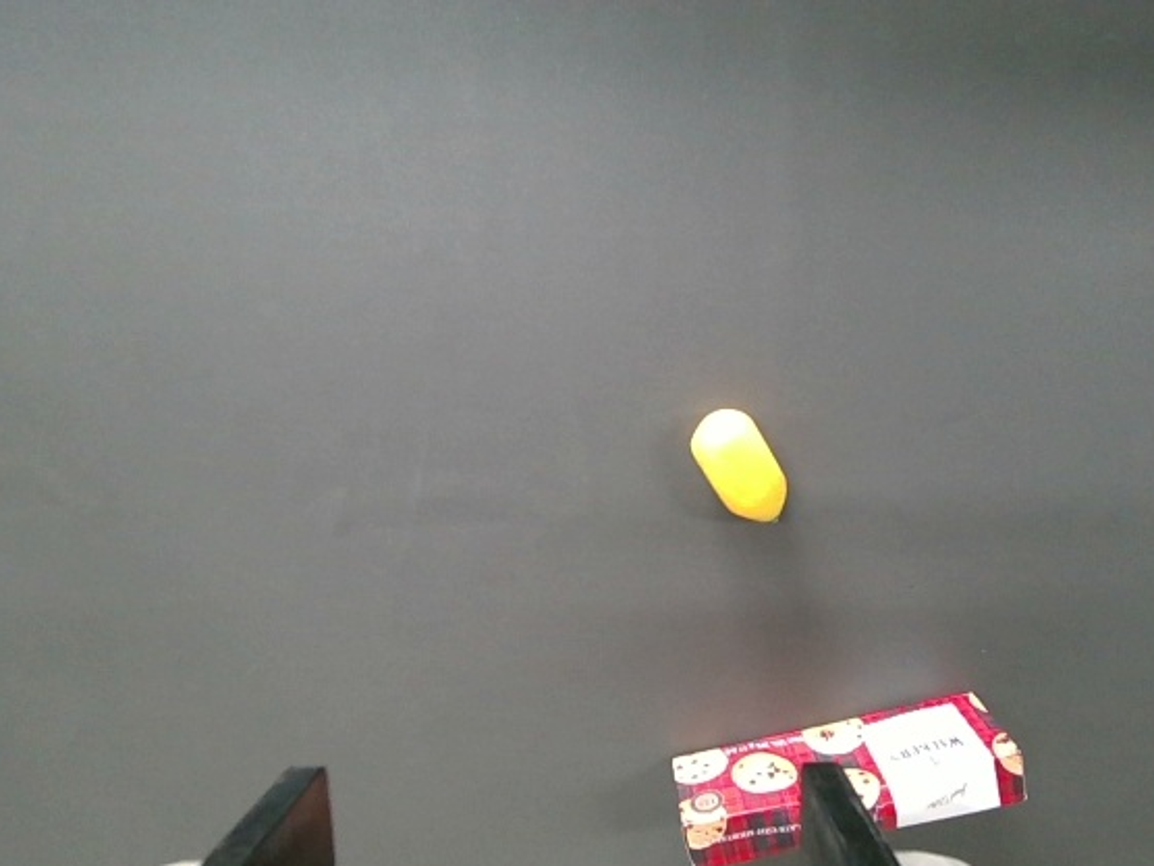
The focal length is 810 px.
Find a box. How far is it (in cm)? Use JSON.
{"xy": [937, 759], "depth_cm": 55.7}
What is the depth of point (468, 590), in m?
0.600
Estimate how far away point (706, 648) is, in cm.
61.1
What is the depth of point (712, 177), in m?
0.536
